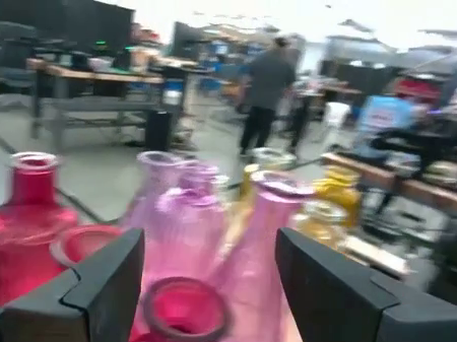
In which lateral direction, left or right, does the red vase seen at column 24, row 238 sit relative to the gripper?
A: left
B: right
A
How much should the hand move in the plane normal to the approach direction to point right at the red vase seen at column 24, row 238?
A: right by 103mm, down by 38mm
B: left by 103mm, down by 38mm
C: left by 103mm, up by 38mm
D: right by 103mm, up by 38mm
B
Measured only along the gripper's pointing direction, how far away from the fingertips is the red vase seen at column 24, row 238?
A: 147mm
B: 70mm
B
